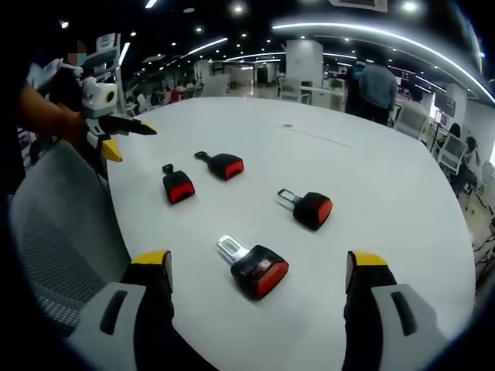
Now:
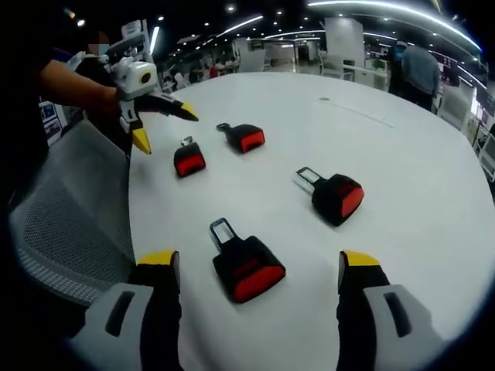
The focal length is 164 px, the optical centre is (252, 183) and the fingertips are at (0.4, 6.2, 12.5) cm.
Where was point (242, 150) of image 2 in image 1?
[225, 177]
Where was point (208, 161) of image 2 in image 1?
[196, 188]
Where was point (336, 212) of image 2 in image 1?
[314, 220]
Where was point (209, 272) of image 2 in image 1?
[226, 281]
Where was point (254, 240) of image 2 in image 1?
[260, 248]
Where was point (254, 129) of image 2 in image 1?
[234, 158]
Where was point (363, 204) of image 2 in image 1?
[333, 212]
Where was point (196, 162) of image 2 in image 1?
[186, 189]
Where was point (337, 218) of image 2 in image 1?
[316, 224]
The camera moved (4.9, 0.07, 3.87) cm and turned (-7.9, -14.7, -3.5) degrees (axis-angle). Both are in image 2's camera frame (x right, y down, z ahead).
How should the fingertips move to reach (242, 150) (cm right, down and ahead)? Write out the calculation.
In image 1: (225, 177)
Lens distortion: small
Corrected for the turn = (225, 177) rotated by (7.9, 14.7, 3.5) degrees = (268, 154)
Disparity in x = 268 - 242 = 26 px
Pixels from centre = 268 - 252 = 16 px
Depth = (focal length × move right - pixels from centre × move ahead) / disparity = (164 × 4.9 - 16 × 3.87) / 26 = (803.6 - 61.92) / 26 = 741.68 / 26 = 28.5 cm
Right of the camera = (x - centre x) × depth / focal length = (242 - 252) × 28.5 / 164 = -1.7 cm
Down from the camera = (y - centre y) × depth / focal length = (150 - 183) × 28.5 / 164 = -5.7 cm
Offset = (right, down, depth) - fingertips = (-1.7, -5.7, 28.5) - (0.4, 6.2, 12.5) = (-2.1, -11.9, 16.0) cm
If I closed now, would that point be between the fingertips? no
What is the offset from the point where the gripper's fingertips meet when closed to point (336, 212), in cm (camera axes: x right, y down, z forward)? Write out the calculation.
In image 1: (314, 220)
Lens distortion: too large to triangulate
Estimated depth ≈ 15.1 cm
Right of the camera ≈ 8.5 cm
Down from the camera ≈ 3.0 cm
Offset = (right, down, depth) - fingertips = (8.5, 3.0, 15.1) - (0.4, 6.2, 12.5) = (8.1, -3.2, 2.6) cm
If I closed now, would that point be between the fingertips? no
